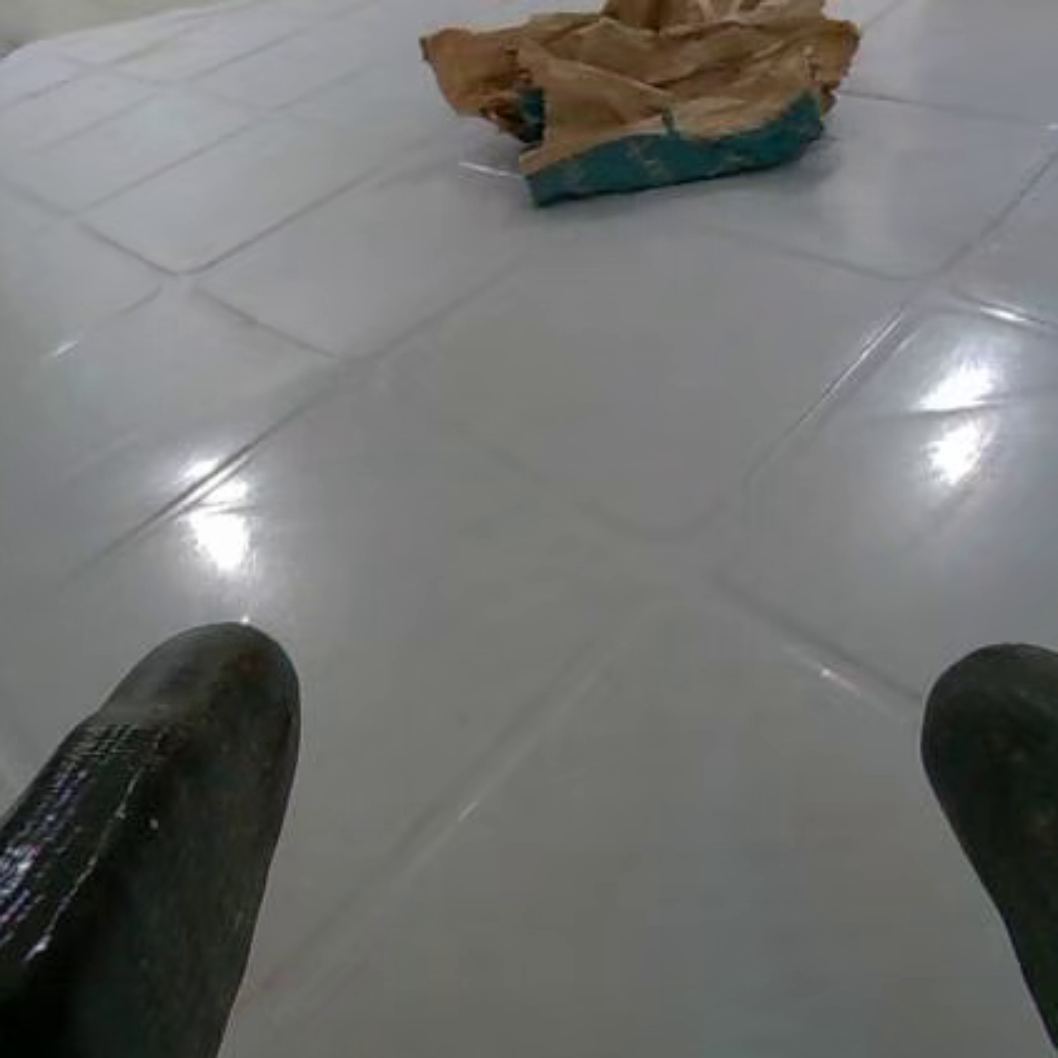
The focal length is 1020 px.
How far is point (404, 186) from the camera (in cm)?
36.0
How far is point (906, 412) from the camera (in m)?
0.21
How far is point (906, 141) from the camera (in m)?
0.31
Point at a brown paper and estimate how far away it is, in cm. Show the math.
Pixel: (648, 91)
Opposite edges: (482, 117), (853, 59)
Size in the image = sqrt((853 - 482)^2 + (117 - 59)^2) = 376 px
True size ≈ 12.7 cm
Distance = focal length * true size / size in the image = 1020 * 12.7 / 376 = 34.5 cm
